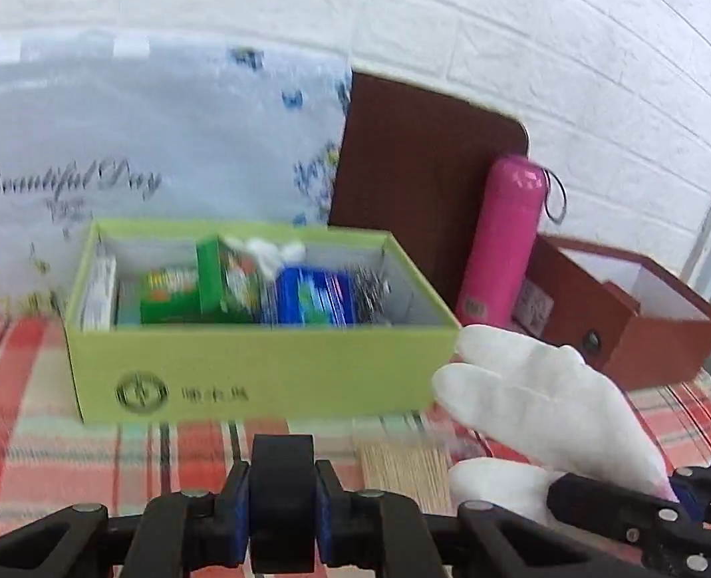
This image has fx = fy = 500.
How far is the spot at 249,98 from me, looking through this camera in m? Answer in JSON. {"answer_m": 0.386}
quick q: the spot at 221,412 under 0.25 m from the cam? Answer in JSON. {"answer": false}
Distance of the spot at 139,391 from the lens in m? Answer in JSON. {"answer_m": 0.301}
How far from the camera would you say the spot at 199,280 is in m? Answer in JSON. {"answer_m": 0.348}
